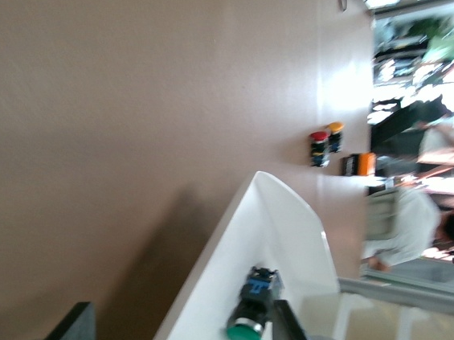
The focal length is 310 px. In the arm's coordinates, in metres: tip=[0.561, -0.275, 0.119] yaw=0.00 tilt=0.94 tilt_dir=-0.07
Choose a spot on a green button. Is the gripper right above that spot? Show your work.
Green button: at (245, 337)
Spot straight below the gripper: (58, 260)
Error right in the picture ≈ 0.129 m
Error up in the picture ≈ -0.101 m
Picture right, in the arm's axes = (cos(yaw), sin(yaw)) = (cos(0.00), sin(0.00)) = (1.000, 0.000)
Picture up, in the arm's axes = (-sin(yaw), cos(yaw)) = (0.000, 1.000)
Move = error right · picture right + error up · picture up = 0.129 · (1.000, 0.000) + (-0.101) · (0.000, 1.000) = (0.129, -0.101) m
Goal = tip + move = (0.561, -0.275) + (0.129, -0.101) = (0.690, -0.376) m
Length of the move = √(0.129² + (-0.101)²) = 0.164 m
Lined up (within 0.02 m)? 0.164 ≥ 0.02, so no
